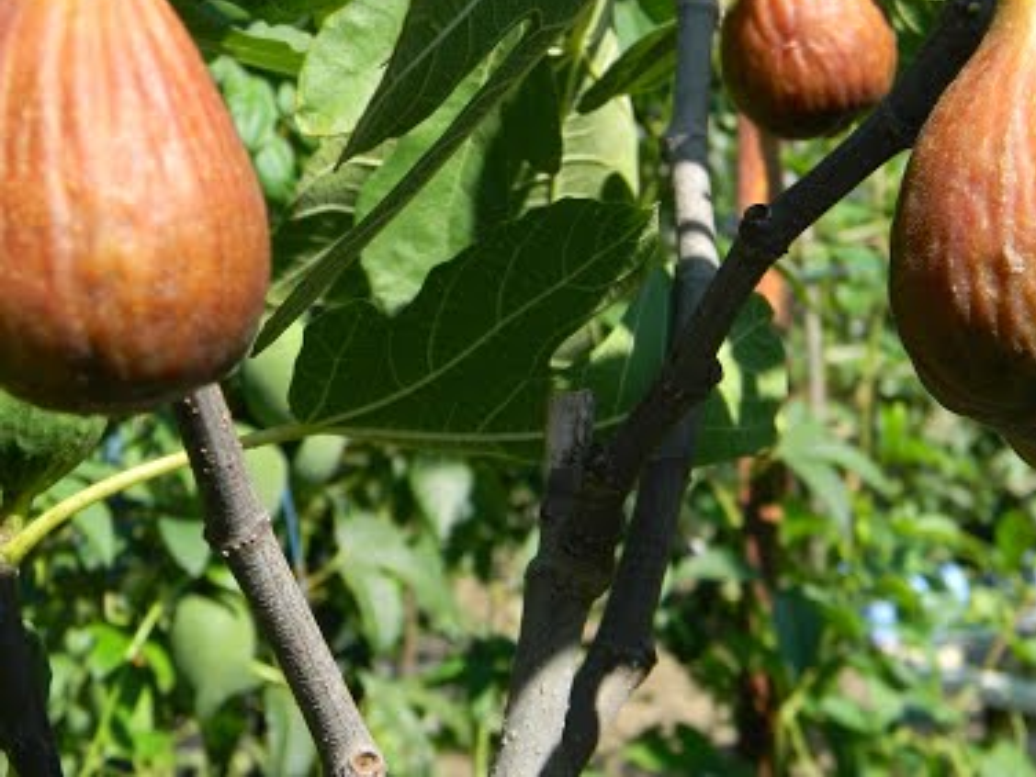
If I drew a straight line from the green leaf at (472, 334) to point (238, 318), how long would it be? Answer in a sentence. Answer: They're about 17.5 centimetres apart.
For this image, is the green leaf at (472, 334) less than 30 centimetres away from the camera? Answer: no
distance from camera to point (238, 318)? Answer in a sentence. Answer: Point (238, 318) sits about 41.3 centimetres away.
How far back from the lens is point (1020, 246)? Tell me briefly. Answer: Maybe 46.9 centimetres.
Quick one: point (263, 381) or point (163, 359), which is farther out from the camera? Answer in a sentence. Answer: Point (263, 381) lies farther out.
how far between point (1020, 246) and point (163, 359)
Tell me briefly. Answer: approx 12.9 centimetres
